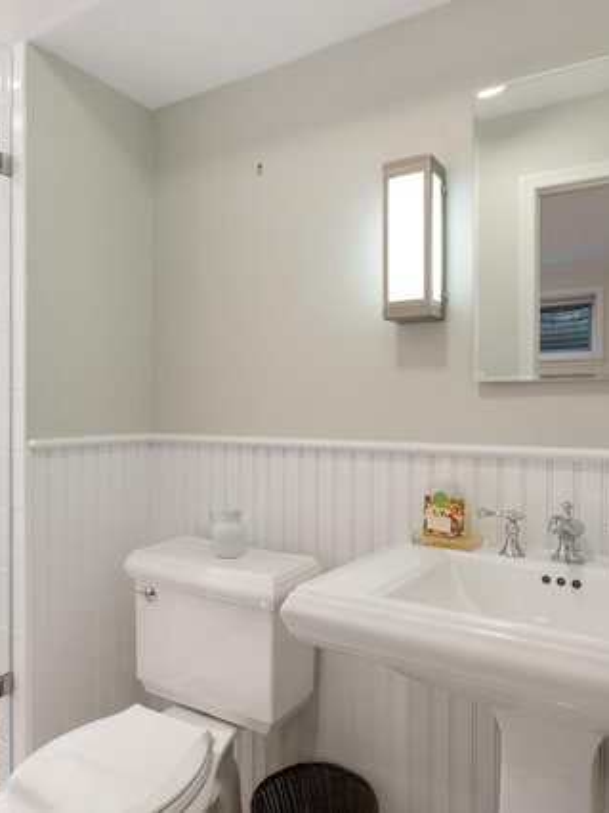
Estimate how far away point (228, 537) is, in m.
1.69
